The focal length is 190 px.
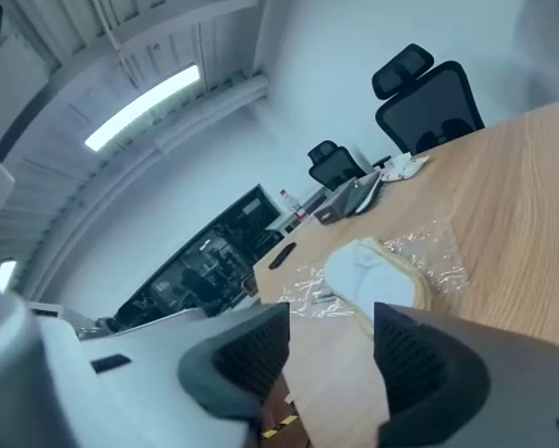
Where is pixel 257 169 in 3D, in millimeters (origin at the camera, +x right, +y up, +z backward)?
(-374, 868, -3075)

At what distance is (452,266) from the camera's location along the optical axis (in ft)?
0.587

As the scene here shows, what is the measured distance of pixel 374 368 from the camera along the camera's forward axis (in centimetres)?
16.8

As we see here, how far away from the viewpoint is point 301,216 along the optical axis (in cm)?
112.3

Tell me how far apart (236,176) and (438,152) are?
2867mm

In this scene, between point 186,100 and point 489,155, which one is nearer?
point 489,155

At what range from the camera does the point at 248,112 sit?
300.0 centimetres

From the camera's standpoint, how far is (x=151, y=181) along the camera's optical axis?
110.66 inches

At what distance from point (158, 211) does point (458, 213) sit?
338.2cm

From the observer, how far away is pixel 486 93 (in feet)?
1.893

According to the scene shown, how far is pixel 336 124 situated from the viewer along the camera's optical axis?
1.967m

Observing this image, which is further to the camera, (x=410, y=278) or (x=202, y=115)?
(x=202, y=115)

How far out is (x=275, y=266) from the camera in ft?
2.645

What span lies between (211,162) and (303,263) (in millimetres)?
2814

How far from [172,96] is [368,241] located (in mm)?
3225

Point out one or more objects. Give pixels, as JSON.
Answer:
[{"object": "clear plastic bag", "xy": [433, 250]}]

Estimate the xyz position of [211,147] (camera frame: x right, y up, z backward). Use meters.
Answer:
(-1.103, 1.169, -2.941)

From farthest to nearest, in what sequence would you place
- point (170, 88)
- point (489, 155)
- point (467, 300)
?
1. point (170, 88)
2. point (489, 155)
3. point (467, 300)
